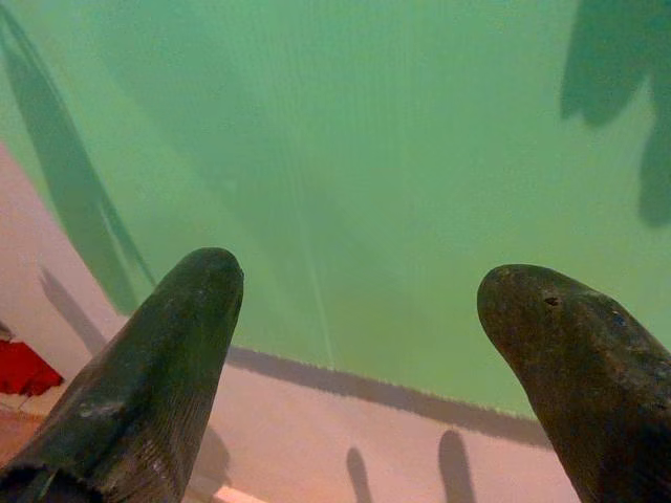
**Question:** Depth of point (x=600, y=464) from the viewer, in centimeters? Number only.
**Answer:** 6.6

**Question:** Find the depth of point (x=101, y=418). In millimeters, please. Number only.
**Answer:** 53

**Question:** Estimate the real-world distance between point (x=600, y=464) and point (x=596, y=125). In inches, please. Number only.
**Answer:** 3.1

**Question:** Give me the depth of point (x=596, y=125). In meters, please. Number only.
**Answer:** 0.104

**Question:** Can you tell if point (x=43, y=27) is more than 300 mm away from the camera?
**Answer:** no

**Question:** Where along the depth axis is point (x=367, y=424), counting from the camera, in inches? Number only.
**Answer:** 11.1

